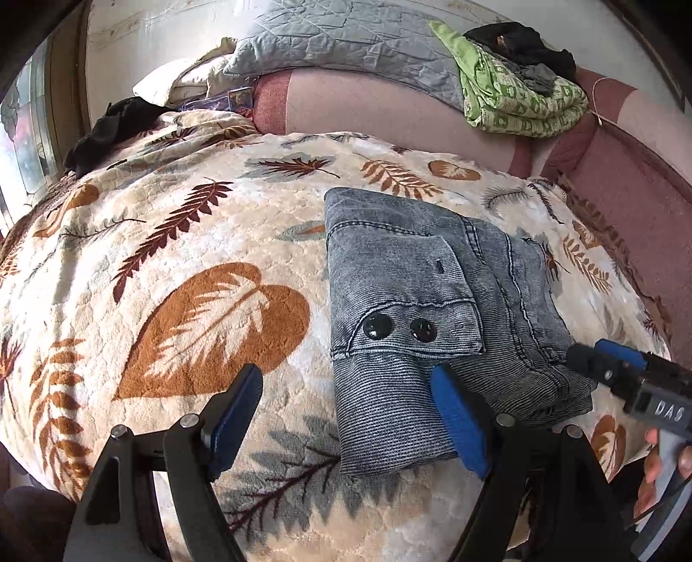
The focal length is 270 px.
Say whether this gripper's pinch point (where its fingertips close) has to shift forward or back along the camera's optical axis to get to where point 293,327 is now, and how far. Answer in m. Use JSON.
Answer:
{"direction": "forward", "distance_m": 0.053}

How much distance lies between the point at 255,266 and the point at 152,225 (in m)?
0.160

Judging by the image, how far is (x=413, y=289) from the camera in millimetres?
153

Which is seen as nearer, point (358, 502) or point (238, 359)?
point (358, 502)

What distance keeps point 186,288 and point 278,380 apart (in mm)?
114

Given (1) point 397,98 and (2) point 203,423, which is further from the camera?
(1) point 397,98

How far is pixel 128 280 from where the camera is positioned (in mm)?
185

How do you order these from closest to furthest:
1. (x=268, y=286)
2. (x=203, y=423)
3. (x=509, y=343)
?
1. (x=203, y=423)
2. (x=509, y=343)
3. (x=268, y=286)

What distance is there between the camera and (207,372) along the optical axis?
14.8cm

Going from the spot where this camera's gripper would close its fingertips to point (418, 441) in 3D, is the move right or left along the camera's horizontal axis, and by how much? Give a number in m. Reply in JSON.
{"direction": "right", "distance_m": 0.031}

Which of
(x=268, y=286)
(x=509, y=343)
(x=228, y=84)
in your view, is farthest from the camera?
(x=228, y=84)

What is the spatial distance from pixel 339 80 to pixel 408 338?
2.114ft

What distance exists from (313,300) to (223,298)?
0.071 metres

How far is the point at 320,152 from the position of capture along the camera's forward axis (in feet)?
1.409

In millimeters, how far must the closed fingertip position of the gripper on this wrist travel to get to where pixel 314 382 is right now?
37

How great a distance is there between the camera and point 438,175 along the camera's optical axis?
0.432 meters

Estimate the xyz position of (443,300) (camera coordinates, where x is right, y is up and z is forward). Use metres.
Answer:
(0.059, -0.002, 0.151)

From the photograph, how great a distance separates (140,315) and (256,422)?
129mm

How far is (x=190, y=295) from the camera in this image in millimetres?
188

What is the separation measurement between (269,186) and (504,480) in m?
0.358

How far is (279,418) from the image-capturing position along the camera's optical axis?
13.9 cm

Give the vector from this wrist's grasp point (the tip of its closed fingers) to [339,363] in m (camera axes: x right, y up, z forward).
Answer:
(-0.003, 0.000, 0.007)

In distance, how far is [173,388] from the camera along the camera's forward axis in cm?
13.5

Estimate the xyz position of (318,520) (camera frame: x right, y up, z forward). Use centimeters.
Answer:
(-1.4, -12.1, 10.6)

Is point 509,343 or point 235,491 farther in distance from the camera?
point 509,343

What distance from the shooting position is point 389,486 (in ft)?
0.396

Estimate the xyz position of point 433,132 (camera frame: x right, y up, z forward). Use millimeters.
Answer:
(222, 415, 546)
